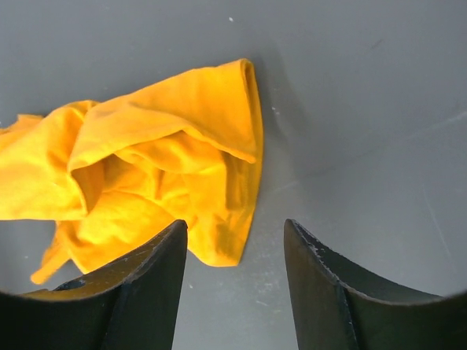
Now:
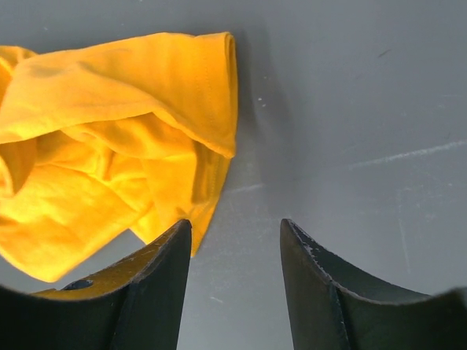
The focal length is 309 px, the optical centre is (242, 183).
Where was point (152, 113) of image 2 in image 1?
[182, 131]
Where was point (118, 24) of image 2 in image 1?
[160, 72]
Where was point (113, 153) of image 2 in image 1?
[161, 175]
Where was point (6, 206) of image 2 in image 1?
[84, 230]
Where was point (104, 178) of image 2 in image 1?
[155, 197]
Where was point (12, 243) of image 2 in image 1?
[90, 262]
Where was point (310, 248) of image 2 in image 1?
on the gripper
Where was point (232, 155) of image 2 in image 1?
[255, 159]
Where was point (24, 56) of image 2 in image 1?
[92, 105]
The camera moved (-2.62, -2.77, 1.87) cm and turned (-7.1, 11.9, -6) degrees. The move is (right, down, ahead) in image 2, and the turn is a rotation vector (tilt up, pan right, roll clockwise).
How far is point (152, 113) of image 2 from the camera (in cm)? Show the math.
Match in image 1: (182, 131)
Lens distortion: small
Corrected for the turn = (182, 131) rotated by (7.1, -11.9, 6) degrees = (117, 75)
Disparity in y = 75 - 113 = -38 px
Pixels from centre = 75 - 183 = -108 px
Depth = (focal length × move down - pixels from centre × move ahead) / disparity = (309 × (-2.77) - (-108) × 1.87) / (-38) = (-855.93 - (-201.96)) / (-38) = -653.97 / (-38) = 17.2 cm
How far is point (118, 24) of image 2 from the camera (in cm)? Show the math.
Match in image 1: (160, 72)
Lens distortion: small
Corrected for the turn = (160, 72) rotated by (7.1, -11.9, 6) degrees = (95, 2)
Disparity in x = 95 - 118 = -23 px
Pixels from centre = 95 - 242 = -147 px
Depth = (focal length × move right - pixels from centre × move ahead) / disparity = (309 × (-2.62) - (-147) × 1.87) / (-23) = (-809.58 - (-274.89)) / (-23) = -534.69 / (-23) = 23.2 cm
